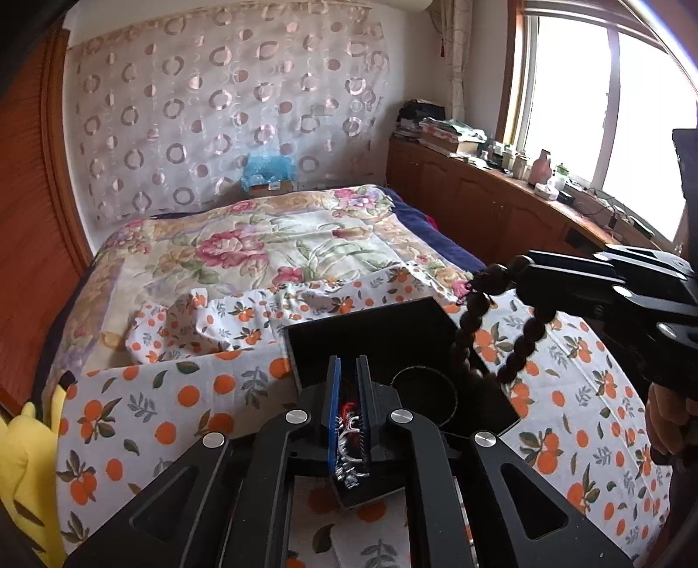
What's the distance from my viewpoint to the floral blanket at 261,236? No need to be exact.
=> about 38 inches
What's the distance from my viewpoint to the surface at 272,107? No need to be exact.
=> about 57 inches
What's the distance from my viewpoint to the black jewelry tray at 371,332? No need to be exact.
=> about 8 inches
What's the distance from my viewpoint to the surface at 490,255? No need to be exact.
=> about 54 inches
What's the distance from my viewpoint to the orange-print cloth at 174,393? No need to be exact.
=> about 7 inches
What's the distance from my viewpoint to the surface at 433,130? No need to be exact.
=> about 57 inches
